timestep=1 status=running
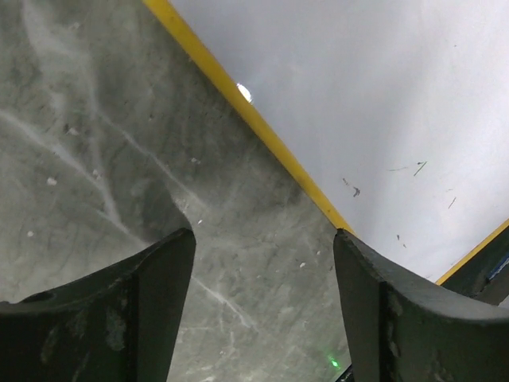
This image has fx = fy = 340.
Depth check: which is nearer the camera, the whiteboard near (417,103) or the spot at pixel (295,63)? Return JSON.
{"estimate": "spot at pixel (295,63)"}
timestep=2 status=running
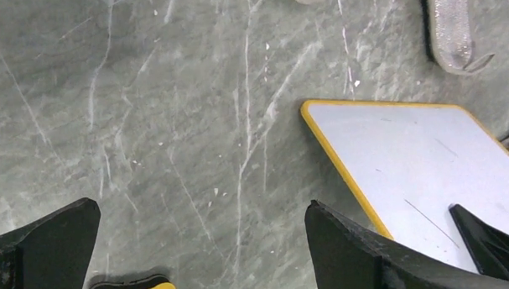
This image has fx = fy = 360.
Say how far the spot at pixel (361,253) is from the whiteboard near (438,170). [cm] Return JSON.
{"estimate_cm": 33.9}
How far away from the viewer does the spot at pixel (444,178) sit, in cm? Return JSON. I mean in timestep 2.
{"estimate_cm": 38.9}
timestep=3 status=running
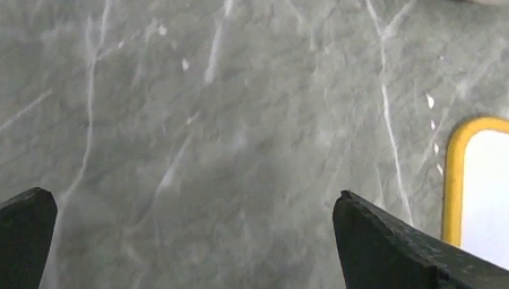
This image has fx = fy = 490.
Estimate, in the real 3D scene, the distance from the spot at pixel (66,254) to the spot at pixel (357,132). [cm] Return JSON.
{"estimate_cm": 12.4}
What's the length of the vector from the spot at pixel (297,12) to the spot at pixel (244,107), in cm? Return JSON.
{"estimate_cm": 4.9}
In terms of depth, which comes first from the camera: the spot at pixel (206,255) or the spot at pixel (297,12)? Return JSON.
{"estimate": "spot at pixel (206,255)"}
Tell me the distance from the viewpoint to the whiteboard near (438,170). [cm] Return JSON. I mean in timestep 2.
{"estimate_cm": 39.3}
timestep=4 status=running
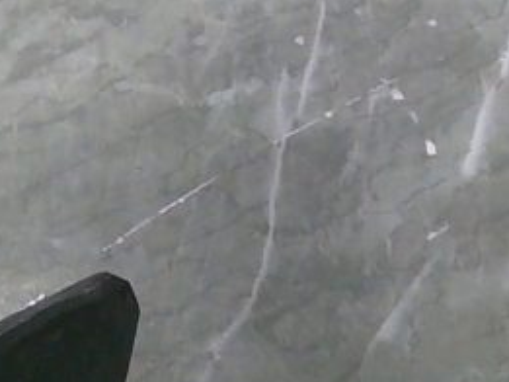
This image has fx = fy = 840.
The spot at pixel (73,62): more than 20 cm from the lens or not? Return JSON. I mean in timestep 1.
{"estimate": false}
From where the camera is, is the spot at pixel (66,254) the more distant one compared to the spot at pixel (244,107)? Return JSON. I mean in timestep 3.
{"estimate": false}
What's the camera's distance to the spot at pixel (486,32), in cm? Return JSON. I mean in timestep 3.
{"estimate_cm": 24.2}
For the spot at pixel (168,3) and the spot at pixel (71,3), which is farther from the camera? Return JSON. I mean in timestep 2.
{"estimate": "spot at pixel (168,3)"}
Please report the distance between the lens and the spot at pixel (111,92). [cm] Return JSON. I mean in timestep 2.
{"estimate_cm": 27.5}
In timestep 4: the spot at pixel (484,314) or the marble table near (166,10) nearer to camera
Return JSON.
{"estimate": "spot at pixel (484,314)"}
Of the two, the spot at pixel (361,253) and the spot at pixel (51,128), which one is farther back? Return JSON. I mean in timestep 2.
{"estimate": "spot at pixel (51,128)"}
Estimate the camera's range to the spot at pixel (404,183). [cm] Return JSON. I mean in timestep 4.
{"estimate_cm": 19.4}
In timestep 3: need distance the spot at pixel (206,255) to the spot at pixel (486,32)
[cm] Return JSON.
{"estimate_cm": 17.1}
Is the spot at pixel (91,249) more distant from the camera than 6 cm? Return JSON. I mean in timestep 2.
{"estimate": true}
